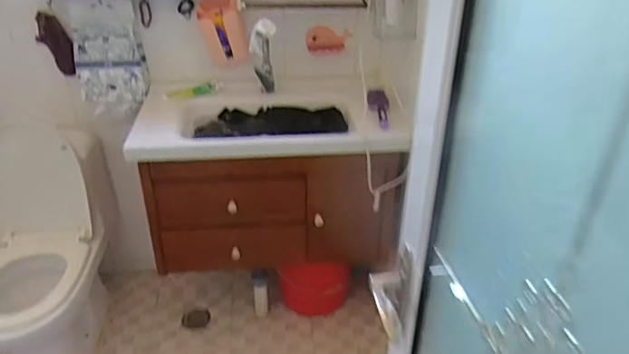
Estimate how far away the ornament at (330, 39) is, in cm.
176.5
